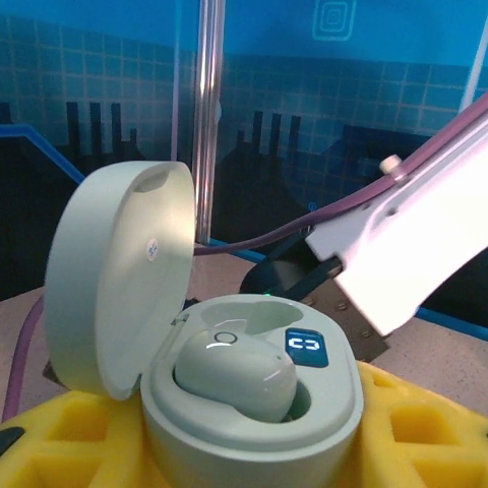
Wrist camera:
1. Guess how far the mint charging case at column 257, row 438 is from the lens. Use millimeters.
55 mm
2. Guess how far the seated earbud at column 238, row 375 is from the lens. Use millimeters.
62 mm
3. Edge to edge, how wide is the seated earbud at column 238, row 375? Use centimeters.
1.2 cm
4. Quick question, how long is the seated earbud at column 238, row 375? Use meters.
0.020 m
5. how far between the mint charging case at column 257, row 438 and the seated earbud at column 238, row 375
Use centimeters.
1.0 cm
